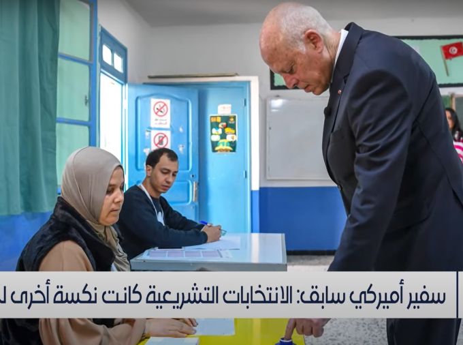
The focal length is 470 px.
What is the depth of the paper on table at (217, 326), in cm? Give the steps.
Endpoints: (195, 327), (234, 327)
Real size ~ 9.0 cm
Size in the image = 234 - 195 = 39 px
Depth = focal length * real size / size in the image = 470 * 9.0 / 39 = 108.5 cm
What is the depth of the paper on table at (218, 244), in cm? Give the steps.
Endpoints: (184, 248), (240, 247)
Real size ~ 24.1 cm
Size in the image = sqrt((240 - 184)**2 + (248 - 247)**2) = 56 px
Depth = focal length * real size / size in the image = 470 * 24.1 / 56 = 202.3 cm
